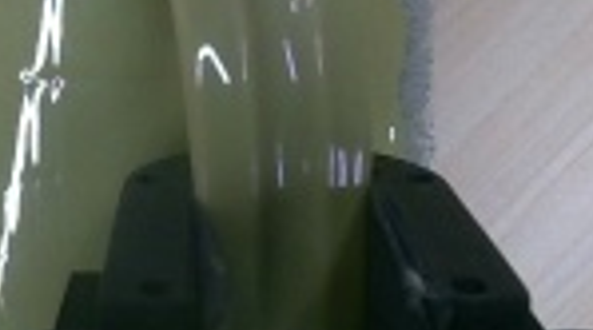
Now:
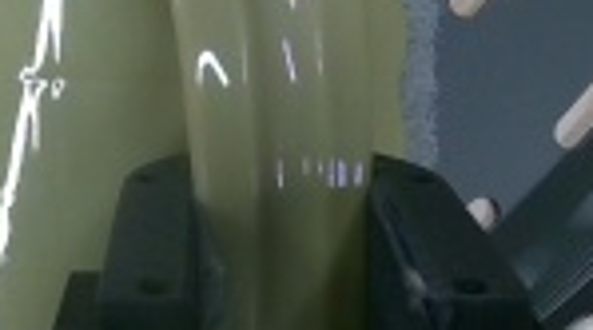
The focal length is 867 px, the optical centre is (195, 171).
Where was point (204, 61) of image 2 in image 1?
moved
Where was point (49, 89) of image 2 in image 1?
moved
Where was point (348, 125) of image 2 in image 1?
moved
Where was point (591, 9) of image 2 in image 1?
out of view
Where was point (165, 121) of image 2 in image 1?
moved
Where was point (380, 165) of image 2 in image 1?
on the gripper
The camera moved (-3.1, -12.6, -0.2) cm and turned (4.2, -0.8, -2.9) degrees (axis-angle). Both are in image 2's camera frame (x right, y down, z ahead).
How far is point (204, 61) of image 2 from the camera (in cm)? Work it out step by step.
Same point in image 1: it moved, so can't triangulate
Depth by eye ≈ 9.1 cm
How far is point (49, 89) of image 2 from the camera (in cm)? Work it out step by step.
Same point in image 1: it moved, so can't triangulate
Depth by eye ≈ 9.9 cm
